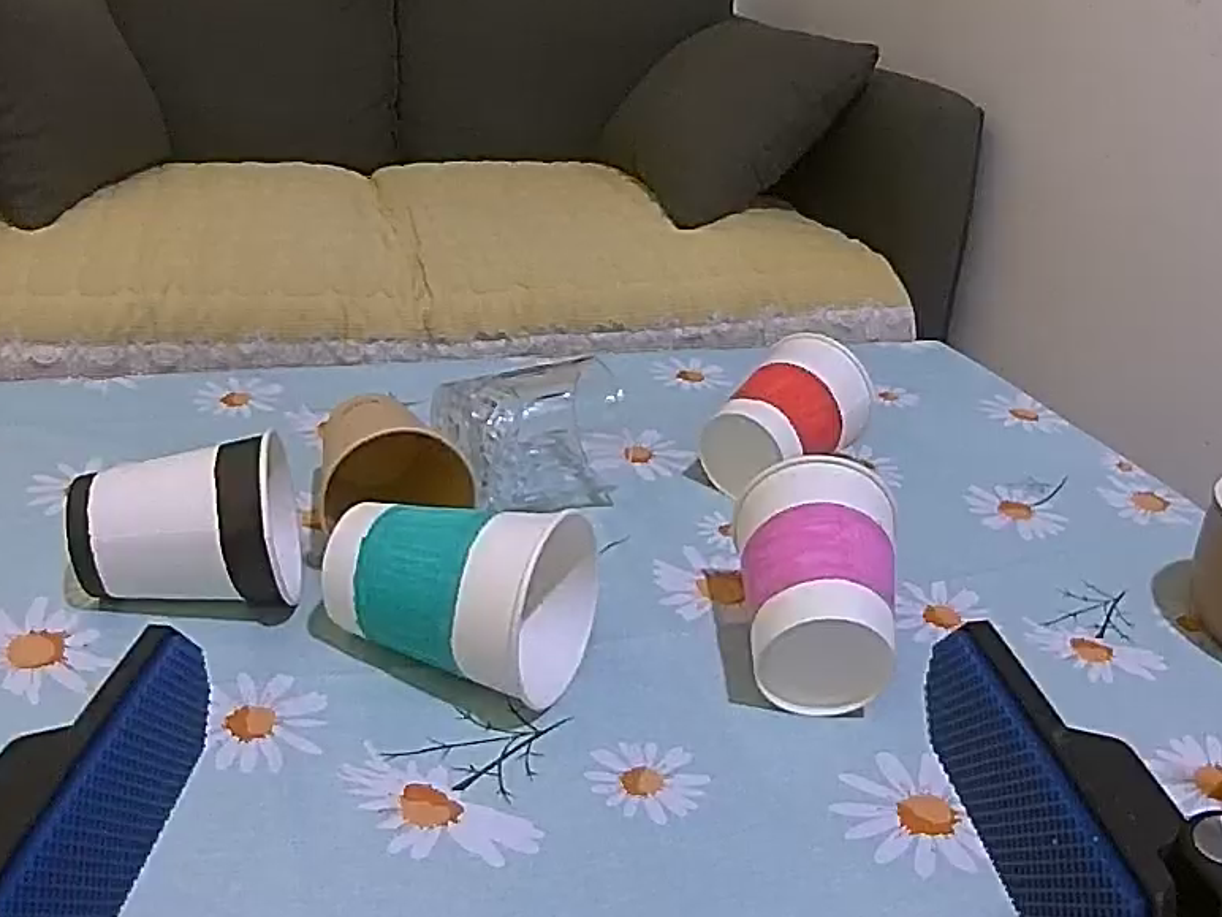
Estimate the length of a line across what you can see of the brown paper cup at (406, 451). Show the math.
Actual size ≈ 5.8 cm
Edge pixels: (322, 464), (452, 445)
Size in the image = √((452 - 322)² + (464 - 445)²) = 131 px
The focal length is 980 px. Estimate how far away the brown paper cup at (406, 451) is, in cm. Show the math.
Distance = focal length × actual size / size in the image = 980 × 5.8 / 131 = 43.4 cm
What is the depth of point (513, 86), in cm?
142.8
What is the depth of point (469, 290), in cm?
97.7
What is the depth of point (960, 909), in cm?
26.6
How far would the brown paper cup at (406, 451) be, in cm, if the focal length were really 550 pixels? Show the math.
Distance = focal length × actual size / size in the image = 550 × 5.8 / 131 = 24.4 cm
